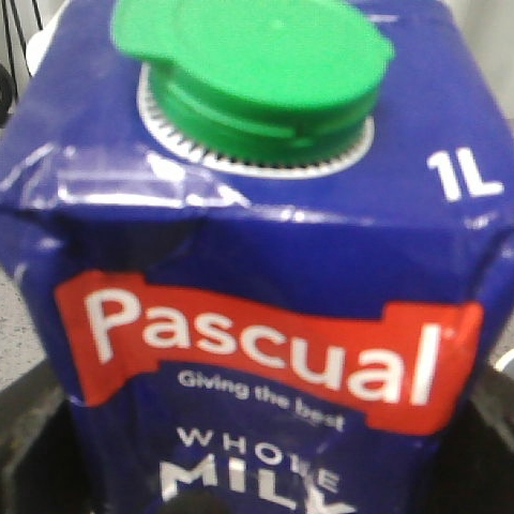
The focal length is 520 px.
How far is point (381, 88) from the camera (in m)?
0.07
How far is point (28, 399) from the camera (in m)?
0.08
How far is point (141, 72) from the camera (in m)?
0.07
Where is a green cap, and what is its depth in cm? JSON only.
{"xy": [268, 80], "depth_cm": 5.3}
